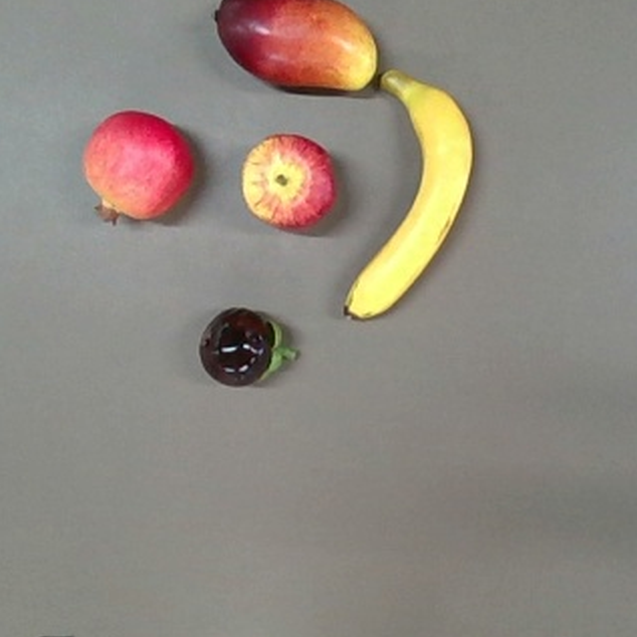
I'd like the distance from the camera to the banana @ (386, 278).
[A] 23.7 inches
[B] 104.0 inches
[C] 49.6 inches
[A]
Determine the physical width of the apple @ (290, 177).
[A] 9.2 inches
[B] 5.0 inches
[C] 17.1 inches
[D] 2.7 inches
[D]
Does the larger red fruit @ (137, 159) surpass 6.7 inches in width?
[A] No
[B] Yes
[A]
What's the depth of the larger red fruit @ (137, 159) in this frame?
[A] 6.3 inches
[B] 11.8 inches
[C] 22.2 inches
[C]
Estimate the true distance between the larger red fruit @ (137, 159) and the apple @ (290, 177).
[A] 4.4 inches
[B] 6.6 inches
[A]
